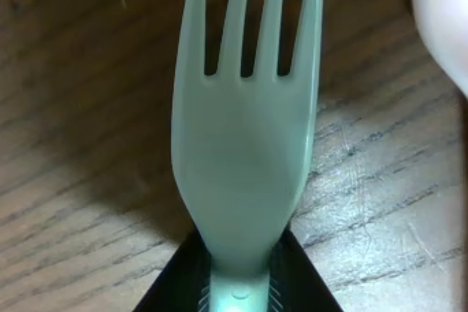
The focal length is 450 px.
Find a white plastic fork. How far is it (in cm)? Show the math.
Pixel: (242, 118)
Endpoints: (171, 139), (310, 150)
Size in pixels = √((310 − 171)² + (150 − 139)²) = 139 px
Actual size ≈ 2.6 cm
Depth = focal length × actual size / size in pixels = 450 × 2.6 / 139 = 8.4 cm
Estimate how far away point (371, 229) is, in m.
0.093
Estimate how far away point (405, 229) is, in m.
0.093
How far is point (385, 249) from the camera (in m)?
0.095
